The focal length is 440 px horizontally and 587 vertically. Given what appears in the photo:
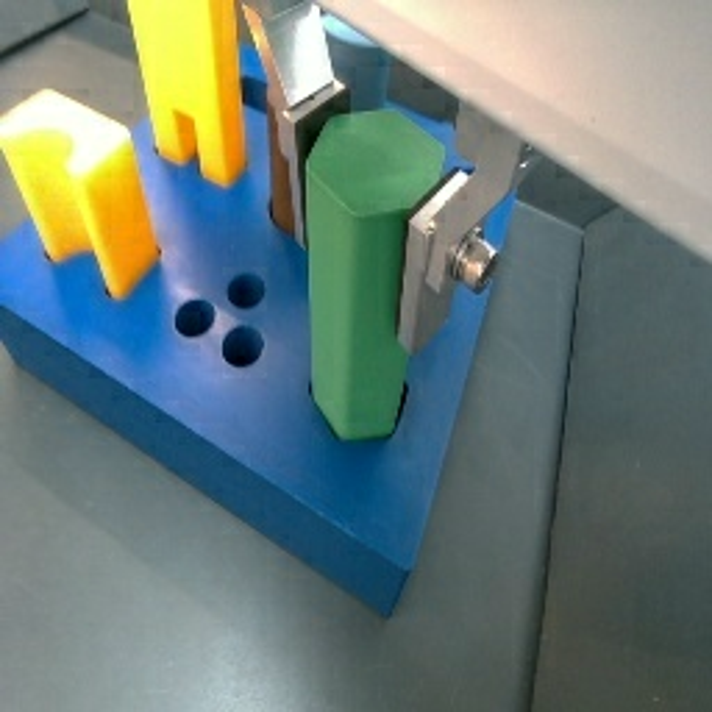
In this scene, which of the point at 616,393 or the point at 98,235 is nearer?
the point at 98,235

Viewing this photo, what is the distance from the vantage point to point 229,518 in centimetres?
20.9

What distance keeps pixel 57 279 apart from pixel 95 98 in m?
0.232

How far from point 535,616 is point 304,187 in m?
0.174

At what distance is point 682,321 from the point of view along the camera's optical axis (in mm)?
223

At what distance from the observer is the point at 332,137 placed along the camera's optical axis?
0.435 ft

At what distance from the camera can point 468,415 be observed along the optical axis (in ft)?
0.811

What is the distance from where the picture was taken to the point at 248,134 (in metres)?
0.276

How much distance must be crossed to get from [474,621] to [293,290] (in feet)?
0.469

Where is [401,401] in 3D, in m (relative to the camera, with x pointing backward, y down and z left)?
(-0.195, 0.015, -0.024)

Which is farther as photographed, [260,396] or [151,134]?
[151,134]

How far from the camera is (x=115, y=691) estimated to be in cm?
17.2

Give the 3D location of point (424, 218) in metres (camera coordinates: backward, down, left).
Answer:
(-0.113, -0.027, -0.020)

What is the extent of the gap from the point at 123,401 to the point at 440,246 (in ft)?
0.500

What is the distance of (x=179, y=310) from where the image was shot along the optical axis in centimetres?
20.3

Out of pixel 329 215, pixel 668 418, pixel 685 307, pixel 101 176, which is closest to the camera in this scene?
pixel 329 215

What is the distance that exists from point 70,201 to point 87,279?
28 mm

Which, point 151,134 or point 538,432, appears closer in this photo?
point 538,432

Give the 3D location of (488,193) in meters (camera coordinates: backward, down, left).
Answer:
(-0.104, -0.029, -0.034)

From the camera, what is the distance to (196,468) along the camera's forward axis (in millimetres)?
197

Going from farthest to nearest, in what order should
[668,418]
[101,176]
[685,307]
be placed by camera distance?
[685,307], [668,418], [101,176]

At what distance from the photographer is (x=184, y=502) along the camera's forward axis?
21.1 cm

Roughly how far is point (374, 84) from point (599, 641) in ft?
0.773
